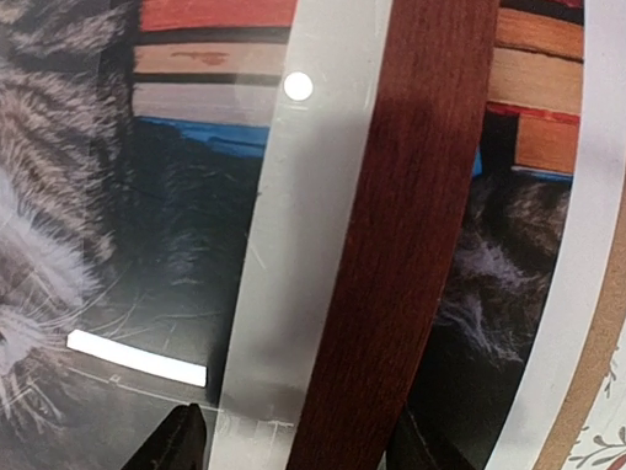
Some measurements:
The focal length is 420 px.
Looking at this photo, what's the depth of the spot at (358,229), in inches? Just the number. 3.3
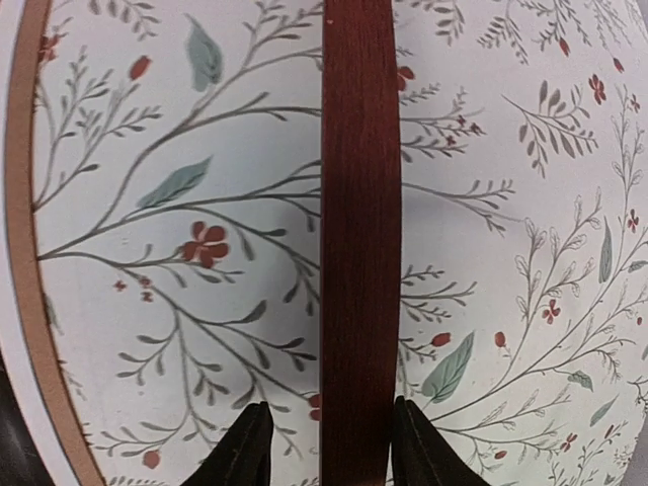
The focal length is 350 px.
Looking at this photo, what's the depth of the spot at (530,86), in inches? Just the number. 5.0
